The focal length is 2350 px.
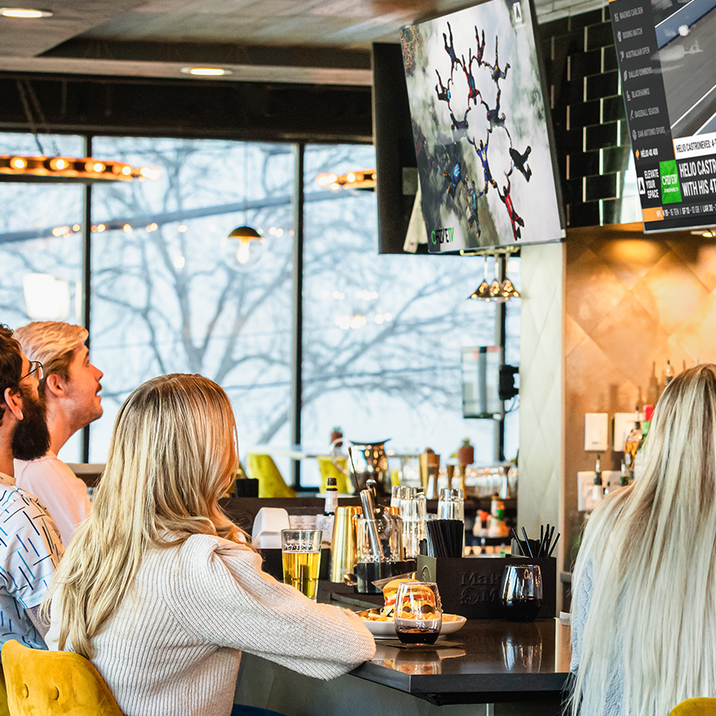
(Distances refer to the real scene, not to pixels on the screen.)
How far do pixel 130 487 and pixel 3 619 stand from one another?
88cm

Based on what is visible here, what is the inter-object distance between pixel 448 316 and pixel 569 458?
32.6 feet

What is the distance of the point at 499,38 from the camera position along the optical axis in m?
8.37

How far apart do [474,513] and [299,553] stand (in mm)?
6535

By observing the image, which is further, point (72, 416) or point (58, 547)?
point (72, 416)

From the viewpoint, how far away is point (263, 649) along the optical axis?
400cm

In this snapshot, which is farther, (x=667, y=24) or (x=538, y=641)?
(x=667, y=24)

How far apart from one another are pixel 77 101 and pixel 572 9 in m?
4.87

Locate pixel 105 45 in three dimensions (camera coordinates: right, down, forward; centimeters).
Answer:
(-133, -165, 1239)

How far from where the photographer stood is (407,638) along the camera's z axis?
14.6 ft

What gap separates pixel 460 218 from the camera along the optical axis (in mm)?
9348

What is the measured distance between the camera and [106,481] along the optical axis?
13.9 feet

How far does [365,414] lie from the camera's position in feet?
60.6

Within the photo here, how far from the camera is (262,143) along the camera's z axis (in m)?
18.1

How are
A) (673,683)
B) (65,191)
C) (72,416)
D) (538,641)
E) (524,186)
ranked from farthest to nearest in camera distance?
1. (65,191)
2. (524,186)
3. (72,416)
4. (538,641)
5. (673,683)

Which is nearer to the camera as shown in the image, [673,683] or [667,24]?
[673,683]

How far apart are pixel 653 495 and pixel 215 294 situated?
554 inches

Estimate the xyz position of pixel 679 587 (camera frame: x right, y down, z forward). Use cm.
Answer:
(52, 37, 381)

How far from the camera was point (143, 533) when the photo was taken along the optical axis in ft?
13.4

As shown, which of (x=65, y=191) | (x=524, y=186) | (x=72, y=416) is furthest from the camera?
(x=65, y=191)

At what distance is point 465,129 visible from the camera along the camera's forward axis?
8.94 metres

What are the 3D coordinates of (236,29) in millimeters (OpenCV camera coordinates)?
(-611, -1655, 11830)

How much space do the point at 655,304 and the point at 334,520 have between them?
11.6 ft
